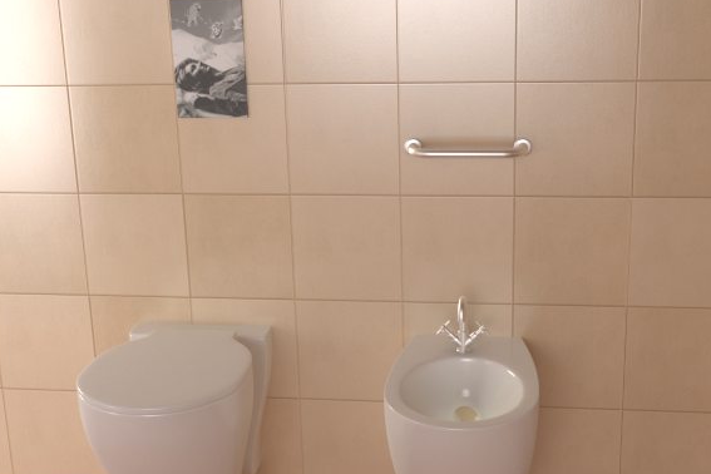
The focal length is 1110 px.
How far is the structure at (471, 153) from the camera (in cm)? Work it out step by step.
Endpoints: (404, 148), (531, 148)
Actual size ≈ 29.1 cm
Size in pixels = 531 − 404 = 127 px
Depth = focal length × actual size ÷ size in pixels = 1110 × 29.1 ÷ 127 = 254.3 cm
